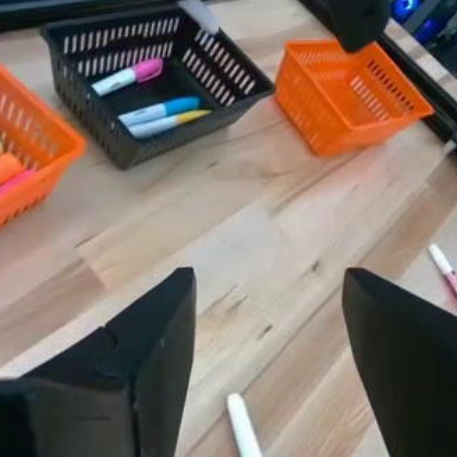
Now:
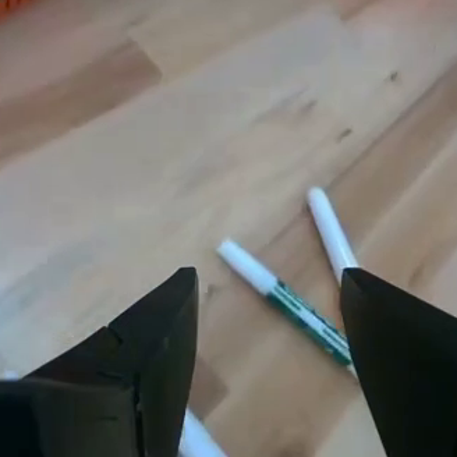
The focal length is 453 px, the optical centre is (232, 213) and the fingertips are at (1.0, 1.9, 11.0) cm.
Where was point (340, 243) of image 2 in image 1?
[251, 447]
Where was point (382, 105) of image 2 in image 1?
[303, 297]
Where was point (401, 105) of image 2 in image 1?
[321, 295]
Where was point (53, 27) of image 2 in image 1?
[13, 253]
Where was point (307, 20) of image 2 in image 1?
[241, 218]
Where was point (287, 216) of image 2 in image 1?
[209, 421]
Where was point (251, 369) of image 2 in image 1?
out of view
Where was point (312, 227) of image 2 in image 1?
[229, 431]
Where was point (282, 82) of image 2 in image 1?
[213, 284]
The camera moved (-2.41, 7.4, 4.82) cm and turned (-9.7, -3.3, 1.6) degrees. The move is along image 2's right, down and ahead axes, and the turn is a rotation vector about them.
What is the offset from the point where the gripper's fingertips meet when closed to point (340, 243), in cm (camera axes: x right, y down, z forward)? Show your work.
Match in image 1: (251, 447)
Lens distortion: small
With the camera's turn undone = (251, 447) rotated by (9.7, 3.3, -1.6) degrees = (280, 357)
Parallax in y = 357 - 243 = 114 px
Pixels from centre = 357 - 213 = 144 px
Depth = (focal length × move down - pixels from centre × move ahead) / parallax = (453 × 7.4 - 144 × 4.82) / 114 = (3352.2 - 694.08) / 114 = 2658.12 / 114 = 23.3 cm
Right of the camera = (x - centre x) × depth / focal length = (340 - 232) × 23.3 / 453 = 5.6 cm
Down from the camera = (y - centre y) × depth / focal length = (243 - 213) × 23.3 / 453 = 1.5 cm
Offset = (right, down, depth) - fingertips = (5.6, 1.5, 23.3) - (1.0, 1.9, 11.0) = (4.6, -0.4, 12.3) cm
Would the fingertips close on that exact spot? no
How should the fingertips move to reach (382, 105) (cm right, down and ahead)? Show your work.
Match in image 1: (303, 297)
Lens distortion: small
With the camera's turn undone = (303, 297) rotated by (9.7, 3.3, -1.6) degrees = (330, 217)
Parallax in y = 217 - 105 = 112 px
Pixels from centre = 217 - 213 = 4 px
Depth = (focal length × move down - pixels from centre × move ahead) / parallax = (453 × 7.4 - 4 × 4.82) / 112 = (3352.2 - 19.28) / 112 = 3332.92 / 112 = 29.8 cm
Right of the camera = (x - centre x) × depth / focal length = (382 - 232) × 29.8 / 453 = 9.9 cm
Down from the camera = (y - centre y) × depth / focal length = (105 - 213) × 29.8 / 453 = -7.1 cm
Offset = (right, down, depth) - fingertips = (9.9, -7.1, 29.8) - (1.0, 1.9, 11.0) = (8.9, -9.0, 18.8) cm
Would the fingertips close on that exact spot? no
